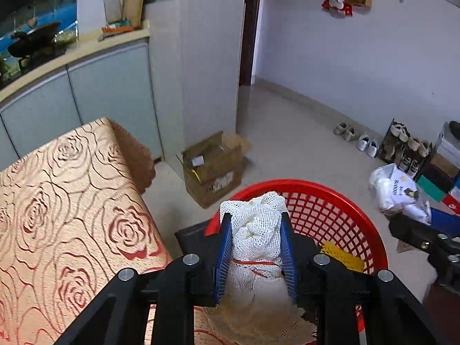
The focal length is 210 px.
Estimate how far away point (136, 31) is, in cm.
67.2
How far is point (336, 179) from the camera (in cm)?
128.0
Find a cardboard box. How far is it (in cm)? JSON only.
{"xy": [211, 180], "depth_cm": 95.1}
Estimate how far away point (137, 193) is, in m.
0.227
